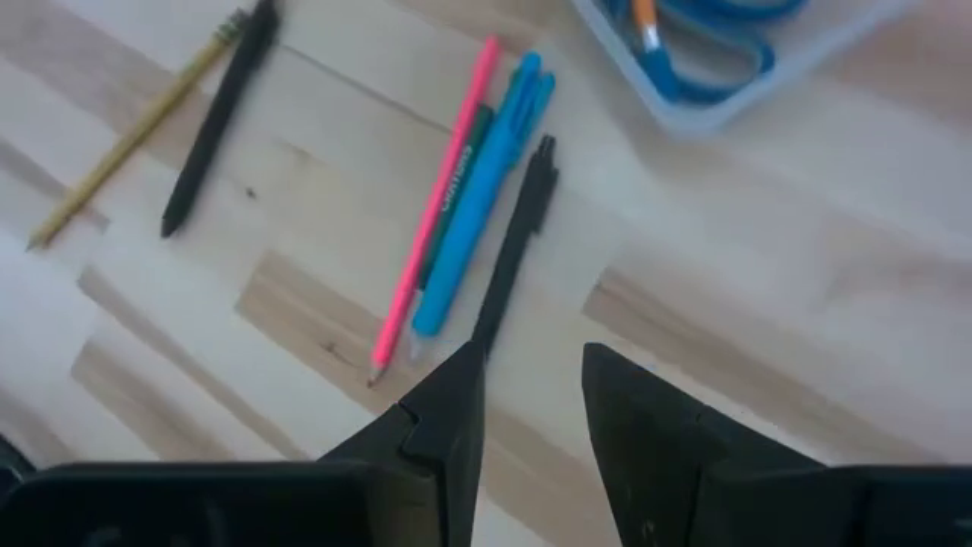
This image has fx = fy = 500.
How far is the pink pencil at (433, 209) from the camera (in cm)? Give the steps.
Actual size ≈ 17.1 cm
Edges: (371, 385), (495, 38)
Apparent size = √((495 − 371)² + (385 − 38)²) = 368 px
Depth = focal length × actual size ÷ apparent size = 500 × 17.1 ÷ 368 = 23.2 cm
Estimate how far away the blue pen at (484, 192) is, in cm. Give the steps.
Actual size ≈ 14.2 cm
Edges: (411, 358), (540, 68)
Apparent size = √((540 − 411)² + (358 − 68)²) = 317 px
Depth = focal length × actual size ÷ apparent size = 500 × 14.2 ÷ 317 = 22.4 cm
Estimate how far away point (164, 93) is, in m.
0.275
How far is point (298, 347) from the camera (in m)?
0.242
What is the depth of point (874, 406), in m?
0.182
